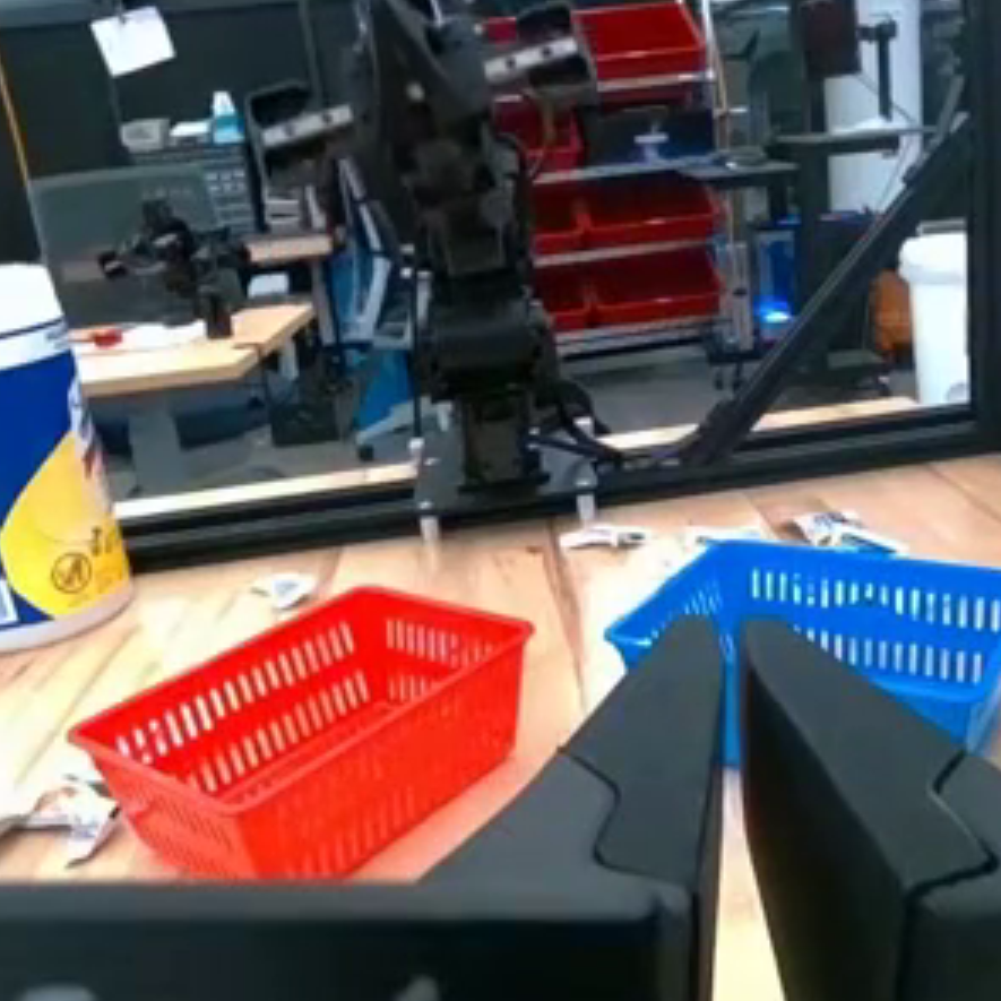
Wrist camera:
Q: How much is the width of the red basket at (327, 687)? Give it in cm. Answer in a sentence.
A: For the red basket at (327, 687), the width is 15.7 cm.
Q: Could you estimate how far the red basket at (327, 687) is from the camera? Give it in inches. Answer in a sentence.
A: Seen from the camera, the red basket at (327, 687) lies at a depth of 19.6 in.
